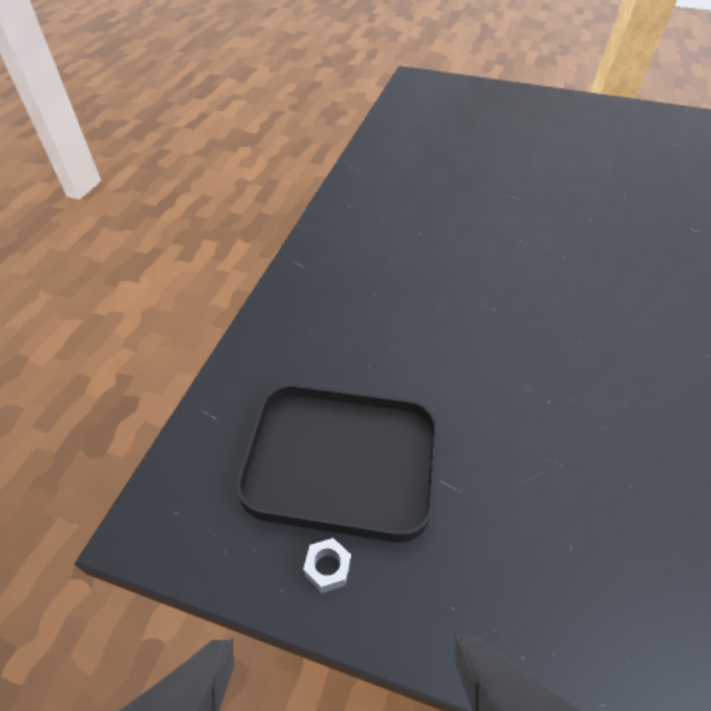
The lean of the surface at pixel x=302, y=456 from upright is 90°.
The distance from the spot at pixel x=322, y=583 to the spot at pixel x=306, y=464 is 4.2 inches.
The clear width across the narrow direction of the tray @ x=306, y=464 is 4.9 inches.
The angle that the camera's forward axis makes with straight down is 40°.
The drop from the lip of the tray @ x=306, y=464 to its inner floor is 0.6 inches.
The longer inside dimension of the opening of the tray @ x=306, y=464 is 6.2 inches.
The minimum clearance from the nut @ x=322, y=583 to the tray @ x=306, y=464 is 0.4 inches.
